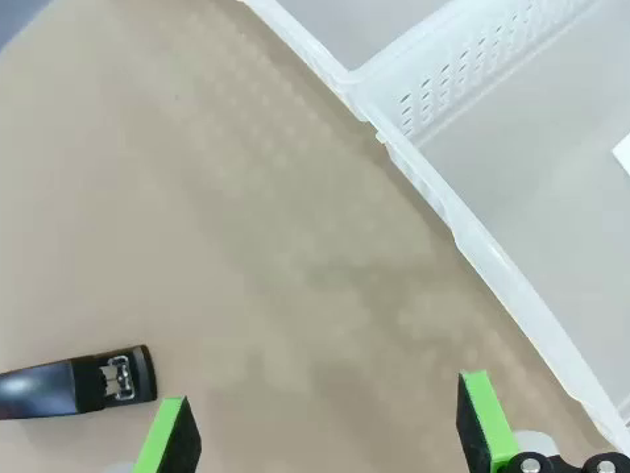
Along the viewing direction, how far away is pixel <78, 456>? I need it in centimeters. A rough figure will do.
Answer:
The range from the camera to pixel <78, 456> is 26 cm.
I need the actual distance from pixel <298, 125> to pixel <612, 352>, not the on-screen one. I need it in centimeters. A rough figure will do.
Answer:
The estimated distance from pixel <612, 352> to pixel <298, 125> is 21 cm.
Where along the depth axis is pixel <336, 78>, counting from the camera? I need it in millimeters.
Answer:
In camera coordinates, pixel <336, 78> has a depth of 186 mm.
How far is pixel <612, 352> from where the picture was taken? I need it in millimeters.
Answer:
The camera sees pixel <612, 352> at a depth of 216 mm.
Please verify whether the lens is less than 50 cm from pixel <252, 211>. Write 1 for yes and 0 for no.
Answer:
1
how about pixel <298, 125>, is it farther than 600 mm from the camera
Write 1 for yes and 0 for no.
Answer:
0
